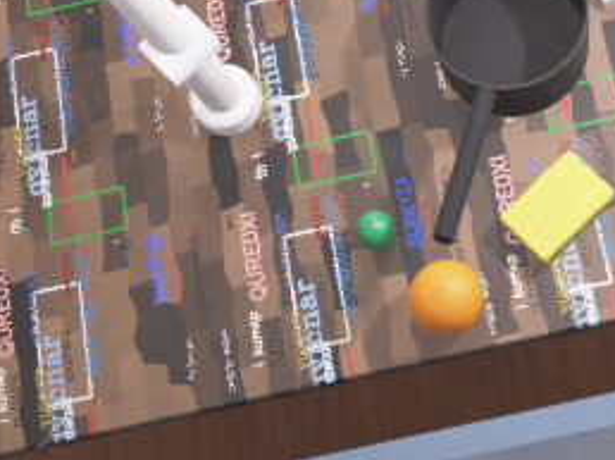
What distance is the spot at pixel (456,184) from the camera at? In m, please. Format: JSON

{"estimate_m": 1.31}

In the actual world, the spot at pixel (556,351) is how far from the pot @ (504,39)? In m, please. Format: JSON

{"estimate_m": 0.95}

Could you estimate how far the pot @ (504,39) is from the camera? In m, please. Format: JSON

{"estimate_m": 1.46}

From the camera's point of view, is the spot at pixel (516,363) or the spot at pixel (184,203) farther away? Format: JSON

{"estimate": "spot at pixel (516,363)"}

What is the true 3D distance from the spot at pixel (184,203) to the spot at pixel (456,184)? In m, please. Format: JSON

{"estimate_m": 0.33}

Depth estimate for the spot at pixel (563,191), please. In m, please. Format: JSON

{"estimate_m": 1.37}

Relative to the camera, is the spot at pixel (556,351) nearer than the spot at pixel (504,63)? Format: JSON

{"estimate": false}

